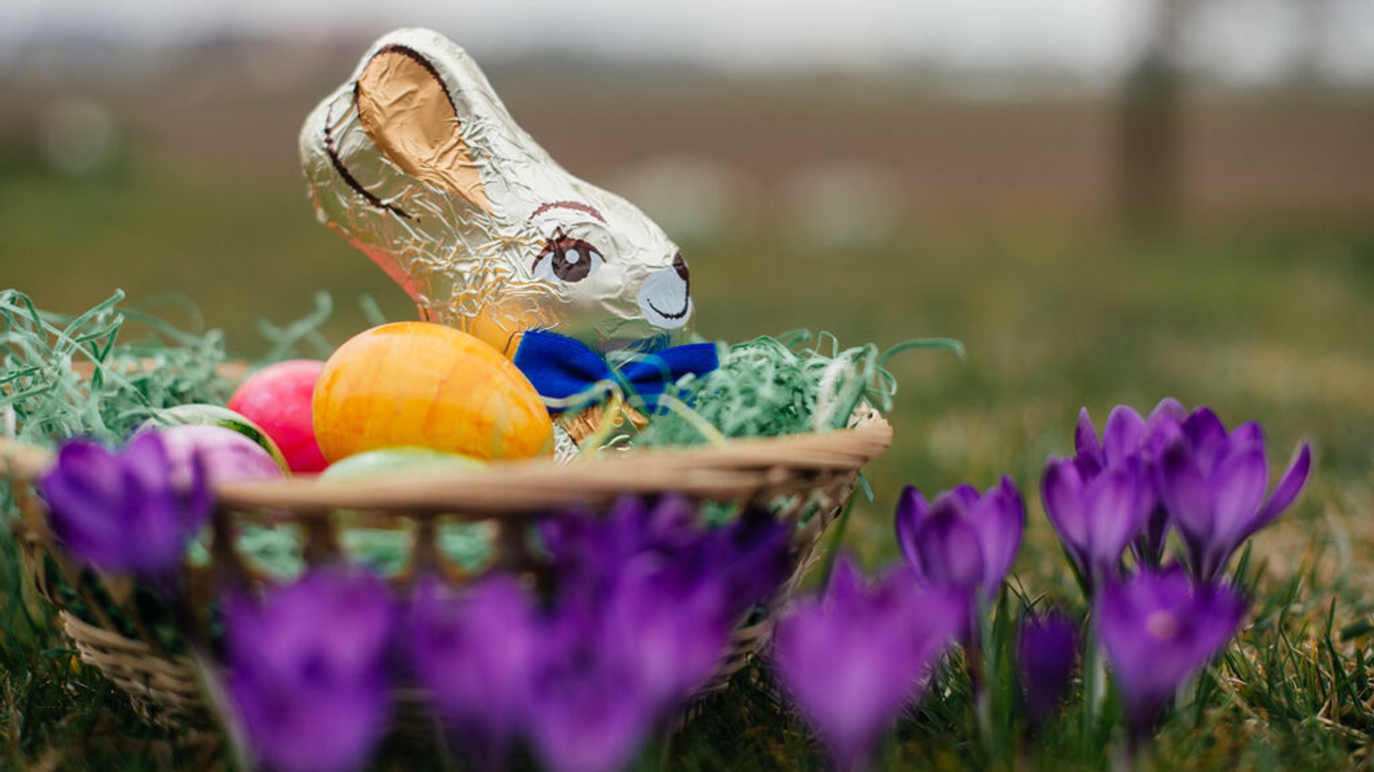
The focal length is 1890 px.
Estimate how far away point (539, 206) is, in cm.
51.6
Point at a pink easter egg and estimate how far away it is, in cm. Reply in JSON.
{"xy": [217, 455], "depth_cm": 44.1}
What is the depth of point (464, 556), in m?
0.410
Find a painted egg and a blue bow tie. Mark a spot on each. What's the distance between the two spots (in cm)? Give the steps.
Painted egg: at (426, 396), depth ≈ 46.7 cm
Blue bow tie: at (591, 368), depth ≈ 50.7 cm
Difference across the image ≈ 3.9 cm
Depth difference = 50.7 - 46.7 = 4.0 cm
Straight-line distance = √(difference across the image² + depth difference²) = √(3.9² + 4.0²) = 5.6 cm
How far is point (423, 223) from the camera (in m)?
0.528
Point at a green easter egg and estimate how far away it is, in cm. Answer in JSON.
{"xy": [397, 463], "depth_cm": 43.0}
